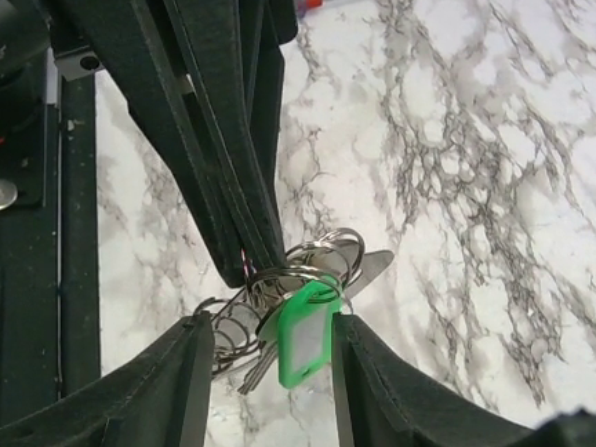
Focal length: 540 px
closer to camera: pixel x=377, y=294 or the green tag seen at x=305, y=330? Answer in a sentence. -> The green tag seen at x=305, y=330 sits closer.
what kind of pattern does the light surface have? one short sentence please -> it has a marbled pattern with grey veins running over white.
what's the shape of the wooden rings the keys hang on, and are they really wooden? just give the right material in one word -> metal
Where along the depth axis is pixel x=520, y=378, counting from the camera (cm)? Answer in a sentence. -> It's 49.1cm away.
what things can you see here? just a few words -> keys on rings, a tag, robot grippers, a countertop
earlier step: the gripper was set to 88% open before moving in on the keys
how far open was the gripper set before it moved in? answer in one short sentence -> it was set to 88% open.
